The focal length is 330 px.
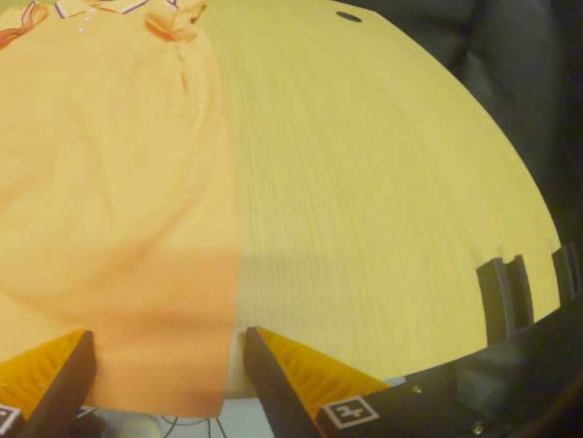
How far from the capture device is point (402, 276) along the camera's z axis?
0.20m

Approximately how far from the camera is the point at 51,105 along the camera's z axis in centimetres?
17.8

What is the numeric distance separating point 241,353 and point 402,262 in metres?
0.12

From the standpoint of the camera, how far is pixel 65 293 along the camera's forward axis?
12.0 cm

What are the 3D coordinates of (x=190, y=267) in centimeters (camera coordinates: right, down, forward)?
(-4.9, 2.8, 15.3)

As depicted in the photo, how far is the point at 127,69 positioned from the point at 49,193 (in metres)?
0.16

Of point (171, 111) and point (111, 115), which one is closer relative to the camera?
point (111, 115)

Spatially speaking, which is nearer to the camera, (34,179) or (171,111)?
(34,179)

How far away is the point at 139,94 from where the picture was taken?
21.3cm

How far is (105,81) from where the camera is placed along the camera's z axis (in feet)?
0.69

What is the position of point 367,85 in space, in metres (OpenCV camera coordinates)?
(0.098, -0.161, 0.331)

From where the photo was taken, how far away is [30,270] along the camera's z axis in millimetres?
116

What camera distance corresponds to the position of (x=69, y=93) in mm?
190

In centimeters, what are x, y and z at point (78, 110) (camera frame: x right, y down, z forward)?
(-14.9, -9.2, 18.4)

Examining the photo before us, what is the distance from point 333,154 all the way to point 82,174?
0.18 meters

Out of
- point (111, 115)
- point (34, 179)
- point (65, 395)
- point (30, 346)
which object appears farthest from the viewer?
point (111, 115)

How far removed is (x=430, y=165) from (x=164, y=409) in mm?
285

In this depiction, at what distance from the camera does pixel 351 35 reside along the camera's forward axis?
0.44 metres

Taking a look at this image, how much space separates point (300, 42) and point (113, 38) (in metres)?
0.23

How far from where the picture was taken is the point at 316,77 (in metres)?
0.30

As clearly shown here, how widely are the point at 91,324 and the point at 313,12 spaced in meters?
0.61

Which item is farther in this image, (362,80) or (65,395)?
(362,80)

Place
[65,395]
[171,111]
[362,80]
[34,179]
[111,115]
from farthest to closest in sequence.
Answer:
[362,80]
[171,111]
[111,115]
[34,179]
[65,395]
